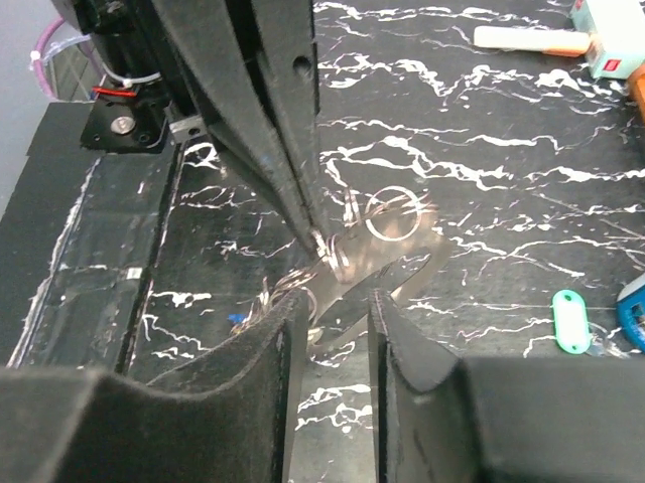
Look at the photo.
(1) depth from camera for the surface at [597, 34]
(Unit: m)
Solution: 0.424 m.
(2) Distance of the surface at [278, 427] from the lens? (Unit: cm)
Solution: 10.1 cm.
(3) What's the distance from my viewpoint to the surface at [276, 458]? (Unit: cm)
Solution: 9.8 cm.
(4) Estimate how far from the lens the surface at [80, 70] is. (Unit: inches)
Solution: 17.7 in.
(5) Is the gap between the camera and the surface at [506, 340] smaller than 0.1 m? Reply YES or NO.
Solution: NO.
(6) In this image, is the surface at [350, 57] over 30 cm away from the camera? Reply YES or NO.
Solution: YES.
